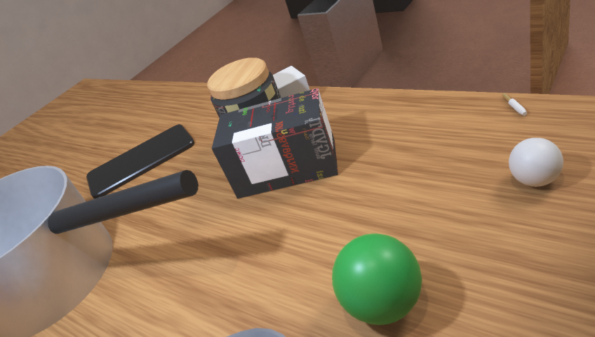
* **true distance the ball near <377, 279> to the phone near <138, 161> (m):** 0.45
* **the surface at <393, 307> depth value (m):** 0.32
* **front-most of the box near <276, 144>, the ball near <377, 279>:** ball
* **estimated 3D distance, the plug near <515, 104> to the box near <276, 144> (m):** 0.26
